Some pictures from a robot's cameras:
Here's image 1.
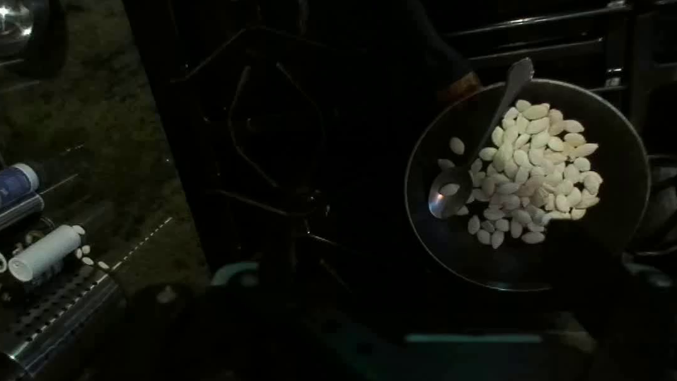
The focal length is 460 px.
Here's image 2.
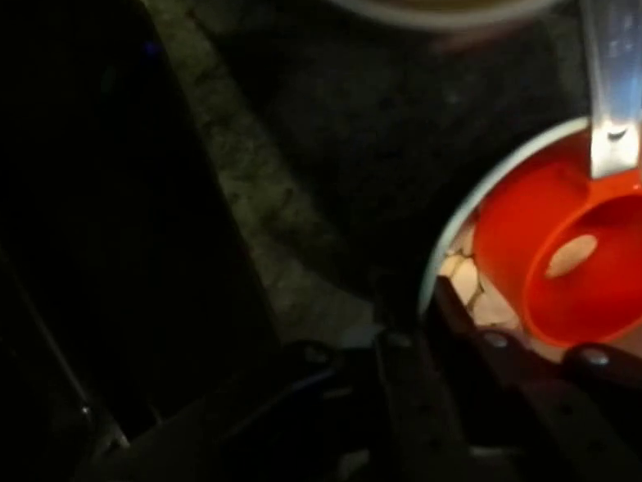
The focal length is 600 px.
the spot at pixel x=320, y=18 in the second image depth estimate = 21.4 centimetres
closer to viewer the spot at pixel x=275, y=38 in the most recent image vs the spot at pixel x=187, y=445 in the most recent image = the spot at pixel x=187, y=445 in the most recent image
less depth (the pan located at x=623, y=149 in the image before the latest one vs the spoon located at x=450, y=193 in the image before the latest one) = the pan
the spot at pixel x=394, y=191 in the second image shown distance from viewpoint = 24.1 centimetres
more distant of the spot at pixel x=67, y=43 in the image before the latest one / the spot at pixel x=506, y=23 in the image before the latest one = the spot at pixel x=67, y=43 in the image before the latest one
